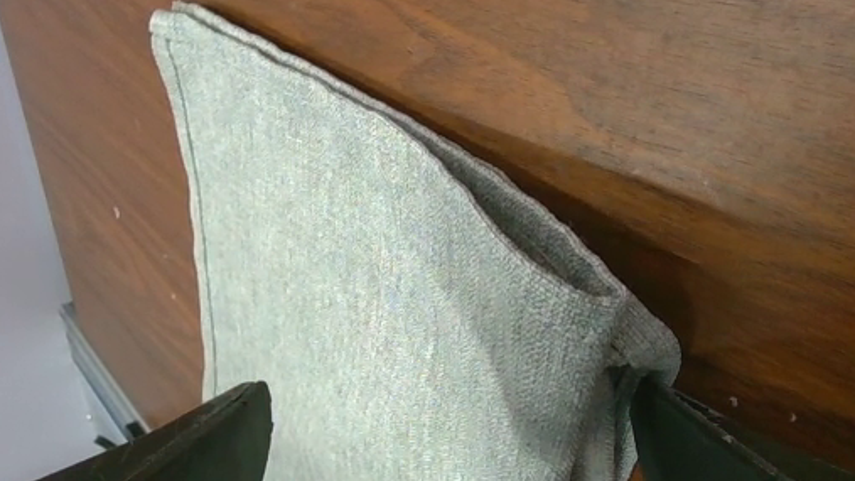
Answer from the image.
What's the forward offset of the grey cloth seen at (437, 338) from the fingertips along the tool axis?
39mm
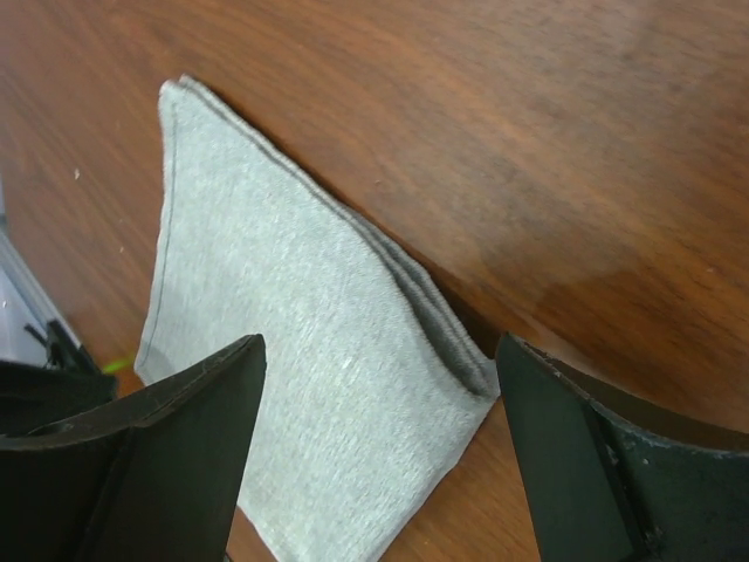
What's the forward offset of the grey cloth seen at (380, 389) from the fingertips along the tool axis?
23mm
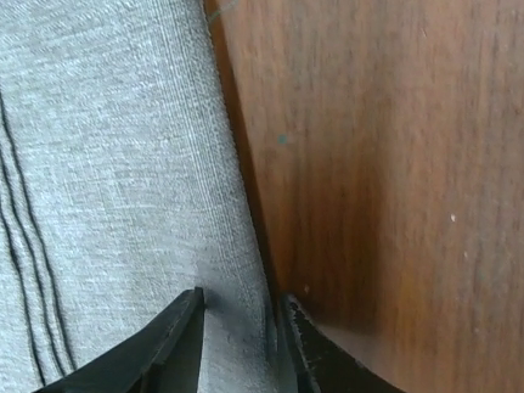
What's the forward offset of the grey cloth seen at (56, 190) from the fingertips along the tool axis?
30mm
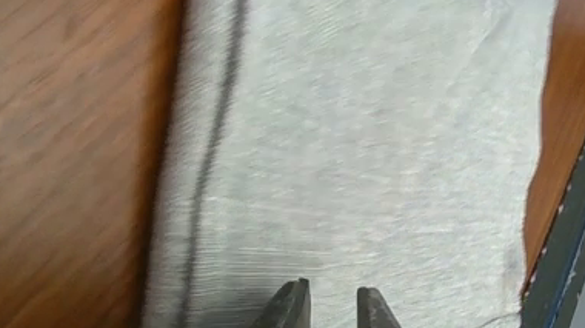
What's the forward offset of the grey cloth seen at (353, 140) from the fingertips along the tool axis?
64mm
